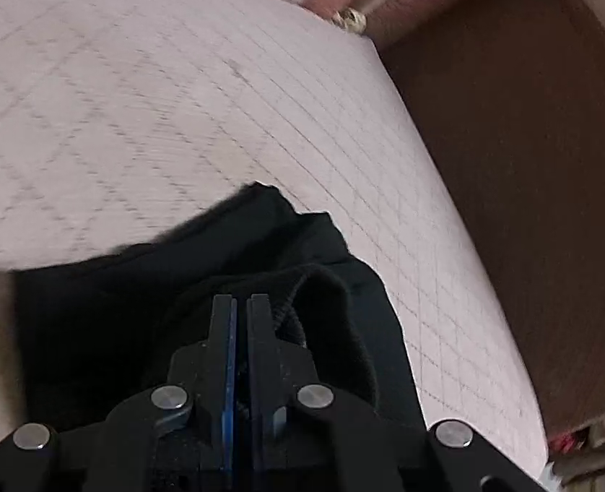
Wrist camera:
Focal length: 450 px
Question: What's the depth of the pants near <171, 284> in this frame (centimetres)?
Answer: 20.3

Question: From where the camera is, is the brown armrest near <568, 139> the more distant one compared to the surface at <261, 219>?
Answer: yes

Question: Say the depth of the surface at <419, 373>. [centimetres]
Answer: 35.6

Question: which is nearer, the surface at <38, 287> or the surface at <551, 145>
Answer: surface at <38, 287>

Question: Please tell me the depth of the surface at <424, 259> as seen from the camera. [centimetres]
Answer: 45.4

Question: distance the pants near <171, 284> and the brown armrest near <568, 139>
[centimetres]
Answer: 61.0

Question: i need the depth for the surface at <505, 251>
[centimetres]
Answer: 62.2

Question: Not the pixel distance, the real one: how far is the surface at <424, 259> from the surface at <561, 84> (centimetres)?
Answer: 38.7

